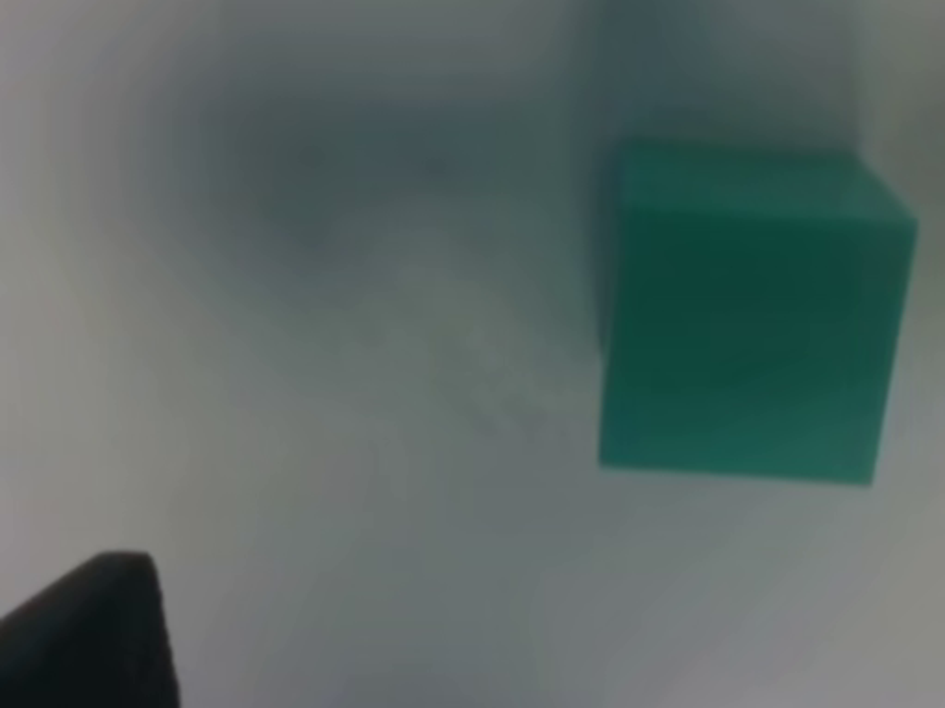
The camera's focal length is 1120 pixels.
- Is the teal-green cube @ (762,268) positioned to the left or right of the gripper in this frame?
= right
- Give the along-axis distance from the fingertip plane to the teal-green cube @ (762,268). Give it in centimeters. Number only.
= 3.7
